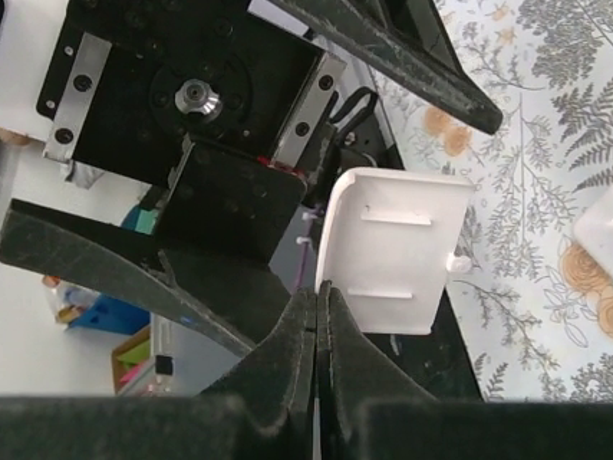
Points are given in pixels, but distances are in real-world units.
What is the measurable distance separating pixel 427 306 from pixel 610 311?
258 millimetres

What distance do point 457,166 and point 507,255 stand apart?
0.341 ft

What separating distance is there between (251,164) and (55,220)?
2.76 inches

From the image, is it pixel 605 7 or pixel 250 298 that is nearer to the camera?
pixel 250 298

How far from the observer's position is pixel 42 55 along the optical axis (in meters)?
0.186

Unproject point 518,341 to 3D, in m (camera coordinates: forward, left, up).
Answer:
(0.399, -0.152, -0.080)

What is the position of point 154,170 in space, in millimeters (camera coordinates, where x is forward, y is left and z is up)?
(213, 57, 22)

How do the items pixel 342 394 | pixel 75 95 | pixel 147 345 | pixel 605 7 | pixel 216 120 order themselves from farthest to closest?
pixel 147 345, pixel 605 7, pixel 216 120, pixel 75 95, pixel 342 394

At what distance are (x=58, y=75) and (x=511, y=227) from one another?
0.345m

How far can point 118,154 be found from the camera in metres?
0.206

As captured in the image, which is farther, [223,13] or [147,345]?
[147,345]

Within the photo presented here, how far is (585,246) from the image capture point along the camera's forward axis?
14.13 inches

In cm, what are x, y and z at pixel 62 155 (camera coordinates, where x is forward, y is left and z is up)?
(19.7, 8.4, 2.6)

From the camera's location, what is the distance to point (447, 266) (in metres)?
0.145

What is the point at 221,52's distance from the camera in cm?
18.9

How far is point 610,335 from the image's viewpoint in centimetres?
34.8

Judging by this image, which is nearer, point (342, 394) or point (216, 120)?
point (342, 394)

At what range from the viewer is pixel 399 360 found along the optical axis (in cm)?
48.8

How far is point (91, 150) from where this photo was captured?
202mm

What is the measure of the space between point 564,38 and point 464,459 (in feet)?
1.575

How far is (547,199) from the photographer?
1.350 feet

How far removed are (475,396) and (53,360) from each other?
88.81 inches

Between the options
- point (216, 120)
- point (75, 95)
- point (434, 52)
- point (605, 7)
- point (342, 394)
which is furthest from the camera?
point (605, 7)
